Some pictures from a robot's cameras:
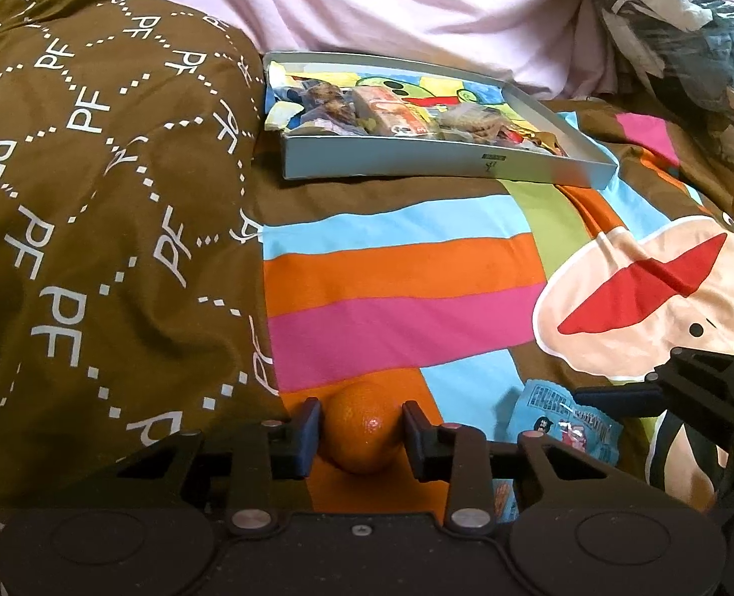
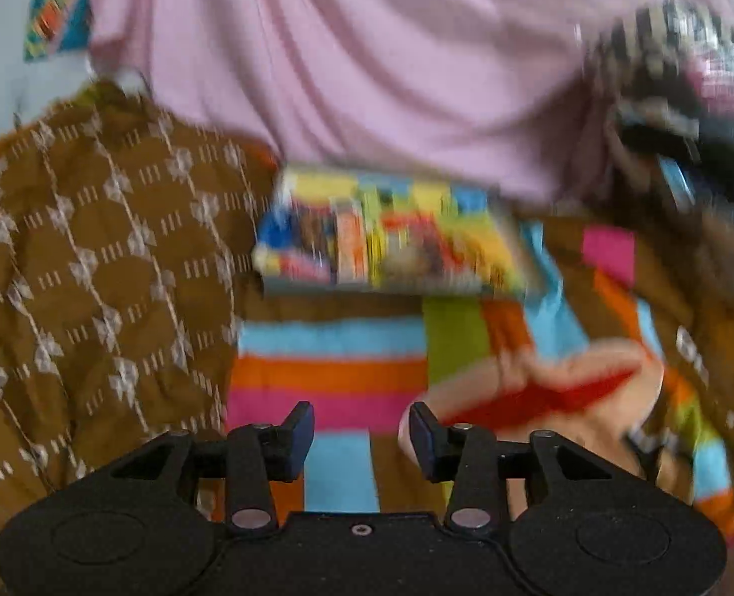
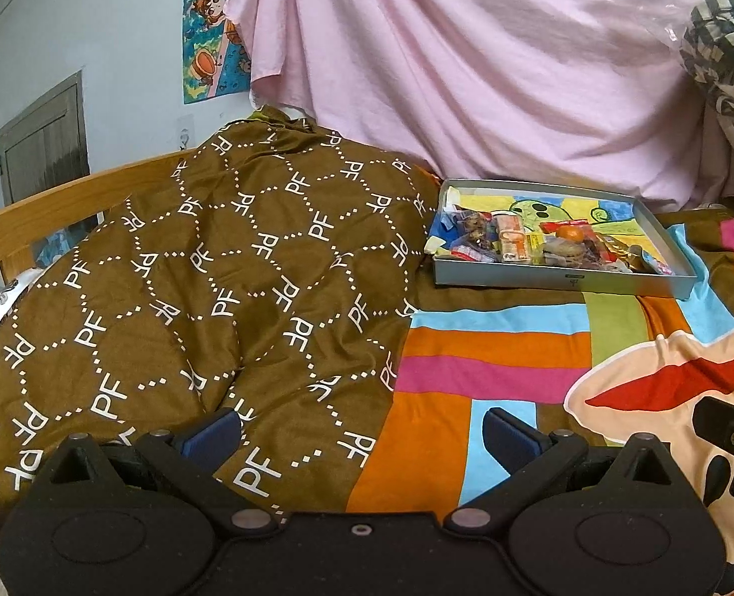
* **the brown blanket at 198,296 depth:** 0.345 m
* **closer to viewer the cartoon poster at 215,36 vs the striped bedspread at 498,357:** the striped bedspread
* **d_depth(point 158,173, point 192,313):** 0.171 m
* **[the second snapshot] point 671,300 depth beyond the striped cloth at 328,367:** 0.063 m
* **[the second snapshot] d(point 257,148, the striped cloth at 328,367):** 0.340 m
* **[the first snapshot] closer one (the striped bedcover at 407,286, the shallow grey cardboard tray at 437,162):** the striped bedcover
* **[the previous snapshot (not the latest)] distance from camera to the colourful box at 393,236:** 0.473 m
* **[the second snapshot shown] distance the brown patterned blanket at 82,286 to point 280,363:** 0.219 m
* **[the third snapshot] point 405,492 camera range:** 0.235 m
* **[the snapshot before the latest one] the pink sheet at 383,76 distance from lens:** 0.504 m
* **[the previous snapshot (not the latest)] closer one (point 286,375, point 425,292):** point 286,375
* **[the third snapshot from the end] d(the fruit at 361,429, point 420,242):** 0.145 m
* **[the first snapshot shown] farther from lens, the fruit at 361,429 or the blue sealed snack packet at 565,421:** the blue sealed snack packet
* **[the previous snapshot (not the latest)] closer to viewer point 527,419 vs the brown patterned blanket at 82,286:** the brown patterned blanket at 82,286
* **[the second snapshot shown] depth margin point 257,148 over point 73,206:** 0.206 m
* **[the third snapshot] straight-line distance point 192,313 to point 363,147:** 0.322 m
